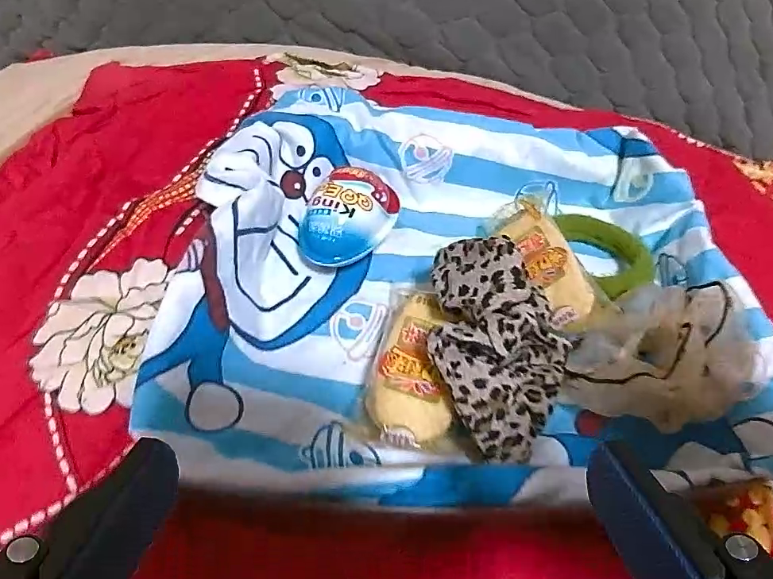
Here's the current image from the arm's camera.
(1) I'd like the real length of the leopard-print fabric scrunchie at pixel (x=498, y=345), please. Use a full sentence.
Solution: The physical length of the leopard-print fabric scrunchie at pixel (x=498, y=345) comes to roughly 98 mm.
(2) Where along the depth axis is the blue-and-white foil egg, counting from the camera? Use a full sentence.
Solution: Looking through the camera, the blue-and-white foil egg is about 258 mm away.
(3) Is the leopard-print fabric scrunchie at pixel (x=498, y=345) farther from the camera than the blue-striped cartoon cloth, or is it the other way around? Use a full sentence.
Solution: Looking at the leopard-print fabric scrunchie at pixel (x=498, y=345) and the blue-striped cartoon cloth, the one further back is the blue-striped cartoon cloth.
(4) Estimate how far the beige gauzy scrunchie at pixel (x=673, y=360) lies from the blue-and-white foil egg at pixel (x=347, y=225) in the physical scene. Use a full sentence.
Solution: The straight-line distance between the blue-and-white foil egg and the beige gauzy scrunchie at pixel (x=673, y=360) is 181 mm.
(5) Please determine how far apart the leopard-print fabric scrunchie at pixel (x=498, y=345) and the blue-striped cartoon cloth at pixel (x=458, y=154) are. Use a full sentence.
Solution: distance from the leopard-print fabric scrunchie at pixel (x=498, y=345) to the blue-striped cartoon cloth is roughly 166 mm
